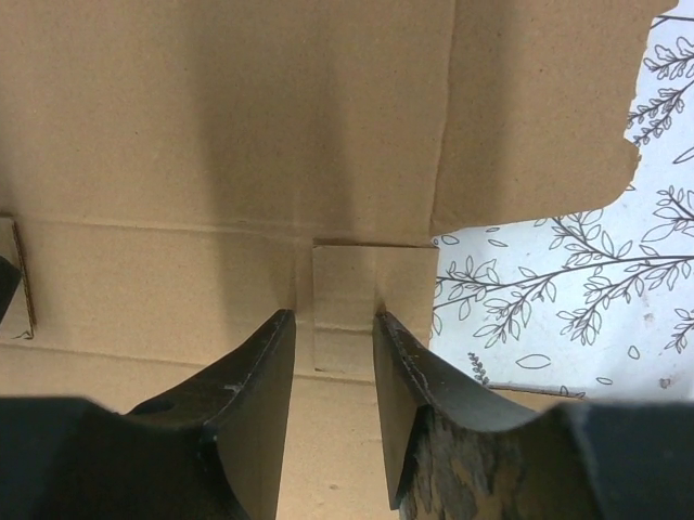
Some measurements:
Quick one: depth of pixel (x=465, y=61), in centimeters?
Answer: 12.3 centimeters
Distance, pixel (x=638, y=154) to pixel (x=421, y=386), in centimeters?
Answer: 9.4 centimeters
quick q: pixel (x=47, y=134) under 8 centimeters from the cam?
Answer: no
